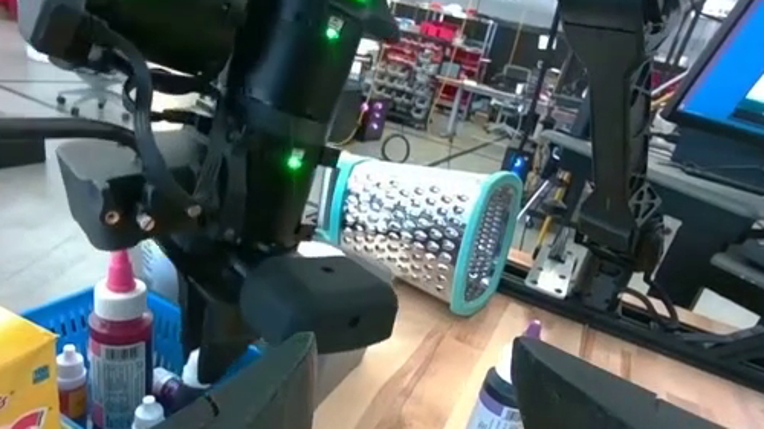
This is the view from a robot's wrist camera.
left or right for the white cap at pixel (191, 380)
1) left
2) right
1
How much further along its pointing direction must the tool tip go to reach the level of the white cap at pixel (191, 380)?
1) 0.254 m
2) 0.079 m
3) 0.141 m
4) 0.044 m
3
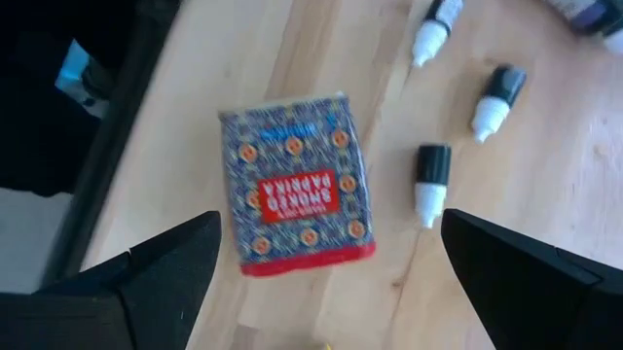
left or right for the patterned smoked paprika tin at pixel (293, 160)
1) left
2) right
1
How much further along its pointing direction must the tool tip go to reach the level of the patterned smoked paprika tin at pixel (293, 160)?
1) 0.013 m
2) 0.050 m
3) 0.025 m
2
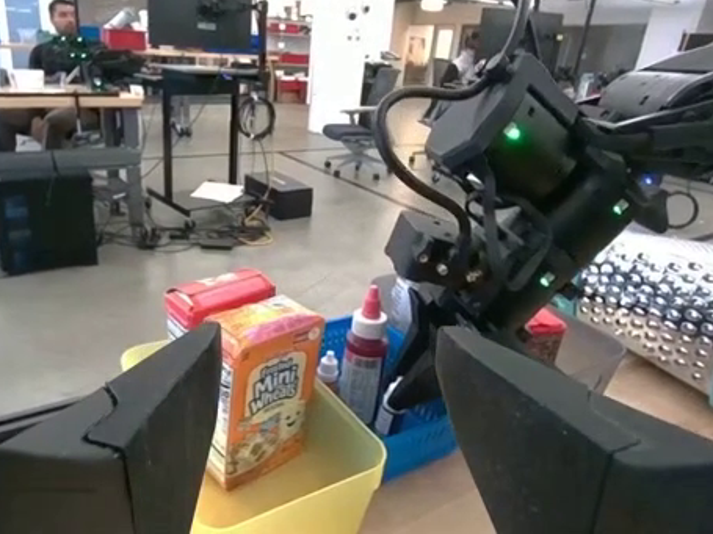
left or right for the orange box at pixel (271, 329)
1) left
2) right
1
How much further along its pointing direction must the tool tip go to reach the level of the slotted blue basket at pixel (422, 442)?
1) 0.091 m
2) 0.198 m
2
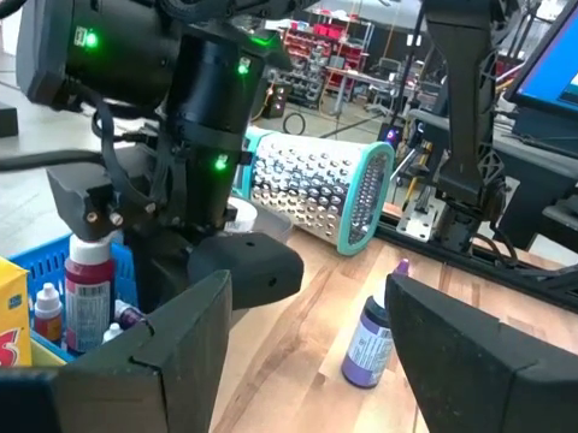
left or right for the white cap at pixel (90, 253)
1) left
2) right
1
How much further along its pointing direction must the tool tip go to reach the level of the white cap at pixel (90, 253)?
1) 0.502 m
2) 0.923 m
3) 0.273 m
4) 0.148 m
4
